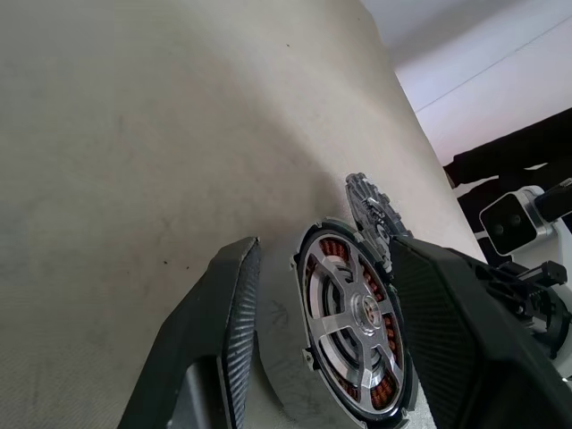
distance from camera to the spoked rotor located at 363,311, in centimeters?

approximately 16.6cm

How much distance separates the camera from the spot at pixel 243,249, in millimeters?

approximately 98mm

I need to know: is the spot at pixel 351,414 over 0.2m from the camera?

no

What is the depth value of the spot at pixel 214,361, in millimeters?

approximately 61mm

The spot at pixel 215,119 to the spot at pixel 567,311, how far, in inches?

approximately 10.0in

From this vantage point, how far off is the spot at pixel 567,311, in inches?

approximately 9.0in

